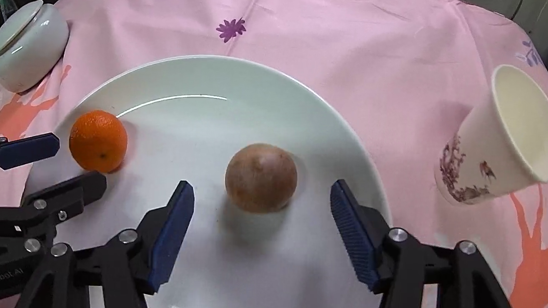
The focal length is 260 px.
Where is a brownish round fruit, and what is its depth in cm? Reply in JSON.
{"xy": [261, 178], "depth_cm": 13.1}
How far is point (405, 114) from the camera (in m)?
0.18
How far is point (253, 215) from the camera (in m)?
0.15
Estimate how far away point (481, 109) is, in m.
0.10
